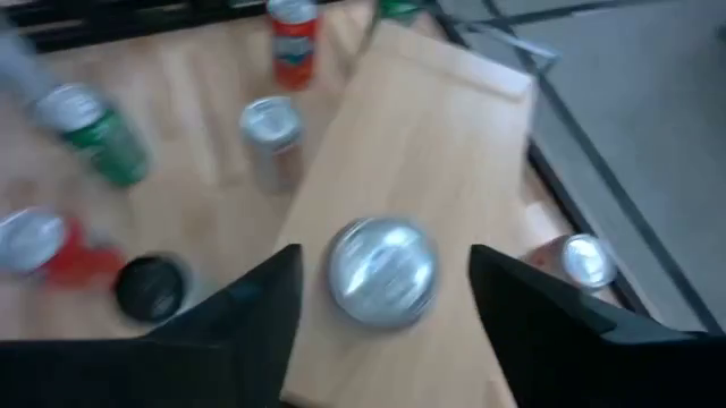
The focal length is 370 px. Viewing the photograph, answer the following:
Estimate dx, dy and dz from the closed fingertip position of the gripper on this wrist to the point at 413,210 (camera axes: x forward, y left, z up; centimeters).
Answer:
(22.8, -3.7, 1.0)

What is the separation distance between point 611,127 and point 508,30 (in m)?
0.716

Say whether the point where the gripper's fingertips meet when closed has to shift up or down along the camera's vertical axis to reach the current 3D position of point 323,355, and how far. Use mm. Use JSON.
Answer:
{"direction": "down", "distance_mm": 98}

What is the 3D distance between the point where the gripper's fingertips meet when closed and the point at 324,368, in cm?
20.0

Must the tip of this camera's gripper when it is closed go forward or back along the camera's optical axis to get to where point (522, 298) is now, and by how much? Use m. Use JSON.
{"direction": "back", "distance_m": 0.030}

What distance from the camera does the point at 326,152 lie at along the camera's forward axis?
0.347 metres

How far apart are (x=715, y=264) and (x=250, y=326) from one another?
6.984 ft

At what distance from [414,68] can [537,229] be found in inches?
11.32

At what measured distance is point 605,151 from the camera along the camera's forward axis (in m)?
1.697

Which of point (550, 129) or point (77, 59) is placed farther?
point (550, 129)

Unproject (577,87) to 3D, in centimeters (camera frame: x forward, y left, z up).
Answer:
(183.5, -108.7, 56.5)

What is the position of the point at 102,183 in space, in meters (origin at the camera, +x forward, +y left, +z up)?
(0.447, 0.316, 0.021)

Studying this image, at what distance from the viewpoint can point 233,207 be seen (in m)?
0.461

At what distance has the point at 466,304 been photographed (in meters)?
0.310

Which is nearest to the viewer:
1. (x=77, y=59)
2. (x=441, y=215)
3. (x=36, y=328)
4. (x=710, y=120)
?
(x=441, y=215)

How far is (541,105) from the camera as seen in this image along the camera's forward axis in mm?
1752

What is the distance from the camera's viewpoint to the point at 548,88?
1.802 metres

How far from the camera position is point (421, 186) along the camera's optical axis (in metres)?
0.348

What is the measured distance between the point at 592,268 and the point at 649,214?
159.5 centimetres

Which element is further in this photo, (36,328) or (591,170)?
(591,170)

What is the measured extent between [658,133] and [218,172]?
2.124 m

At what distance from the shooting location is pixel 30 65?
39.8 cm

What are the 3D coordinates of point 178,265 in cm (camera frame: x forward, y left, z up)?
(27.9, 13.8, -5.0)

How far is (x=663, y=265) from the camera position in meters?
1.507

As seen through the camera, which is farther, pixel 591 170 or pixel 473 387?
pixel 591 170

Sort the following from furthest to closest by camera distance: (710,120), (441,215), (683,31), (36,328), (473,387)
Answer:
(683,31), (710,120), (36,328), (441,215), (473,387)

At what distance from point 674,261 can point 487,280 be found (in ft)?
6.328
